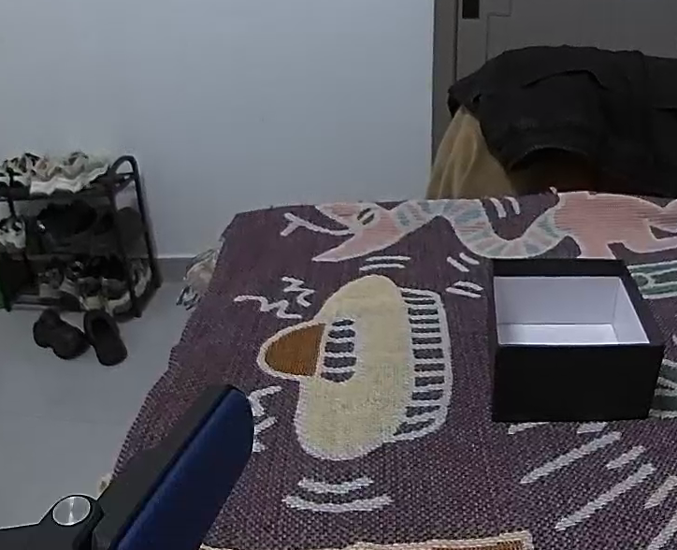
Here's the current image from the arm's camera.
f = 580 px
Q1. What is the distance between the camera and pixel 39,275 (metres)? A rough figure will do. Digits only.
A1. 1.9

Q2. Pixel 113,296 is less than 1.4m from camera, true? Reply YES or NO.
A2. NO

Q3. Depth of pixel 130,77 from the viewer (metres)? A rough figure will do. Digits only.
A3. 1.8

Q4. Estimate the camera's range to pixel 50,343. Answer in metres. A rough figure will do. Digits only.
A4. 1.8

